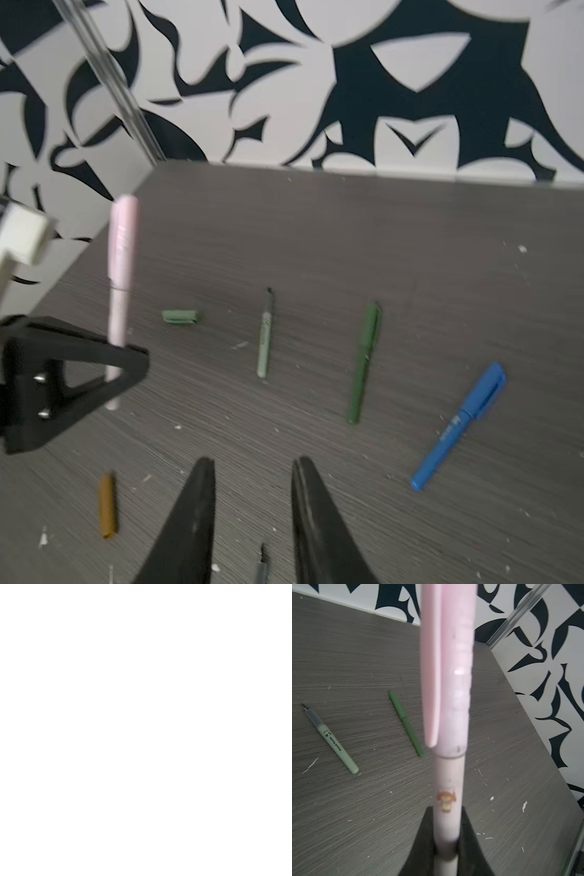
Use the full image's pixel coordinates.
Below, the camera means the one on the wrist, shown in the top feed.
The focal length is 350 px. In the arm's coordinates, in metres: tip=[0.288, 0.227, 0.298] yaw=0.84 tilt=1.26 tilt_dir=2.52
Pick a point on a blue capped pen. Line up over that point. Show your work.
Blue capped pen: at (460, 425)
Going straight down, the gripper lands at: (368, 583)
Error right in the image ≈ 0.107 m
Error up in the image ≈ 0.100 m
Image right, in the arm's axes = (cos(yaw), sin(yaw)) = (cos(0.84), sin(0.84)) = (0.667, 0.745)
Image up, in the arm's axes = (-sin(yaw), cos(yaw)) = (-0.745, 0.667)
Move = error right × image right + error up × image up = 0.107 × (0.667, 0.745) + 0.100 × (-0.745, 0.667) = (-0.003, 0.146) m
New position = tip + move = (0.288, 0.227) + (-0.003, 0.146) = (0.285, 0.373) m
Length of the move = √((-0.003)² + 0.146²) = 0.146 m
Lined up before moving (within 0.02 m)? 0.146 ≥ 0.02, so no
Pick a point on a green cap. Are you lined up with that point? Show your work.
Green cap: at (181, 316)
Going straight down, the gripper lands at: (368, 583)
Error right in the image ≈ -0.198 m
Error up in the image ≈ 0.286 m
Image right, in the arm's axes = (cos(yaw), sin(yaw)) = (cos(0.84), sin(0.84)) = (0.667, 0.745)
Image up, in the arm's axes = (-sin(yaw), cos(yaw)) = (-0.745, 0.667)
Move = error right × image right + error up × image up = -0.198 × (0.667, 0.745) + 0.286 × (-0.745, 0.667) = (-0.345, 0.043) m
New position = tip + move = (0.288, 0.227) + (-0.345, 0.043) = (-0.057, 0.270) m
Length of the move = √((-0.345)² + 0.043²) = 0.348 m
Lined up (within 0.02 m)? 0.348 ≥ 0.02, so no
